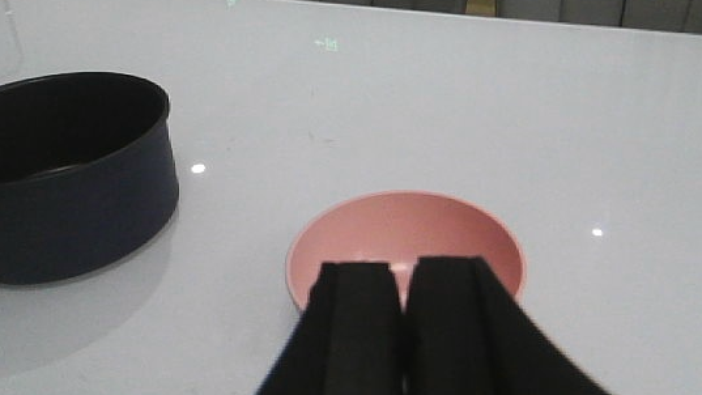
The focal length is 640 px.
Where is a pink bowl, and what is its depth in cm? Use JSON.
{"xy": [404, 232], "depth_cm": 43.0}
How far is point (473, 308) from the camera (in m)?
0.100
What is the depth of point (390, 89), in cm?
70.4
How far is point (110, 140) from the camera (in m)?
0.559
